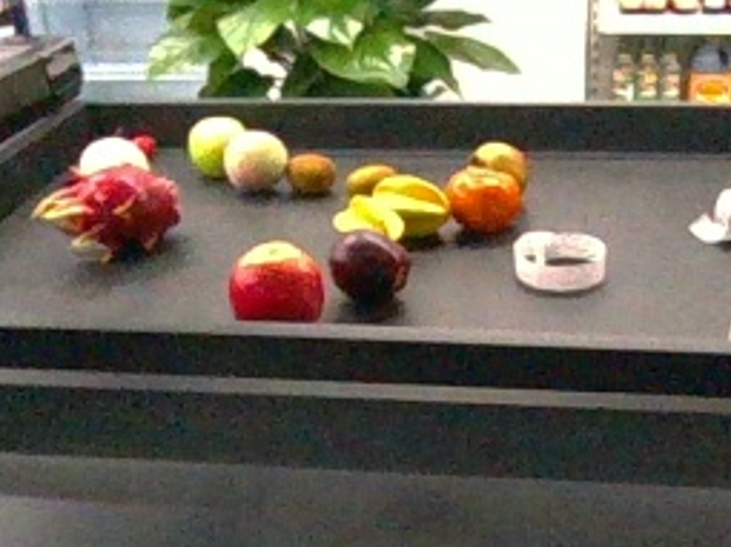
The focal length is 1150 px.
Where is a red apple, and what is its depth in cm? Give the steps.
Position in the image: (276, 284)
Opposite edges: (230, 280), (322, 280)
Span in the image = 322 − 230 = 92 px
Real span ≈ 8.6 cm
Distance from the camera = focal length × real span / span in the image = 1150 × 8.6 / 92 = 107.5 cm
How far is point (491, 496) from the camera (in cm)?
88.3
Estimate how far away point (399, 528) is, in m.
0.852
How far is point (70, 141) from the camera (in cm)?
157.2
